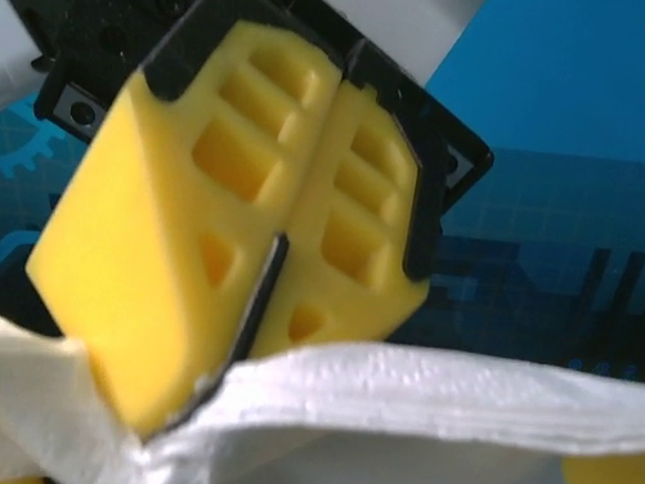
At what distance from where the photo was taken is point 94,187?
62 millimetres

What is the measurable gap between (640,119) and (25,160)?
698 millimetres

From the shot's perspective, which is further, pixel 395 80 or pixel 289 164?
pixel 395 80

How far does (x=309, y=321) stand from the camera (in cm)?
6.5

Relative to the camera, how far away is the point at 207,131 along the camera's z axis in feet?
0.219

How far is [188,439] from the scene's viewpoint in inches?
2.10

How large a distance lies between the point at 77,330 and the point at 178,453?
0.064 feet

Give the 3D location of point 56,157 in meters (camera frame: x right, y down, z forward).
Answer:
(-0.315, -0.100, 0.598)

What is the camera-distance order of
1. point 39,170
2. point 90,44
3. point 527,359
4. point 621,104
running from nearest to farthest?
point 90,44
point 621,104
point 39,170
point 527,359

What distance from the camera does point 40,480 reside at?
7.0 centimetres

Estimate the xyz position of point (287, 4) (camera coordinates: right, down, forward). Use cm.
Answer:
(-0.7, -4.9, 10.5)

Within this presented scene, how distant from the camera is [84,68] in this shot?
0.383 feet

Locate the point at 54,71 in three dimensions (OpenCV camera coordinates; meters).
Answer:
(-0.063, -0.040, 0.119)

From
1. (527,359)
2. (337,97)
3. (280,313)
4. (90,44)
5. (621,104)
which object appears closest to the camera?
(280,313)

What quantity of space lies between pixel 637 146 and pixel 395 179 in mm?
569

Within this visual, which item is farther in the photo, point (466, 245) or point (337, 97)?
point (466, 245)

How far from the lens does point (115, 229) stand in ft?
0.192

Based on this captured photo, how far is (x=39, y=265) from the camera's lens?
0.067 meters

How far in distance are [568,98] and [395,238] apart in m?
0.533

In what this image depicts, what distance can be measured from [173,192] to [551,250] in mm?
615

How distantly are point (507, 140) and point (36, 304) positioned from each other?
2.087 feet

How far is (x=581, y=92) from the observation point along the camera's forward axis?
0.523 meters

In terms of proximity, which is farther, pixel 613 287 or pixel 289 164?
pixel 613 287
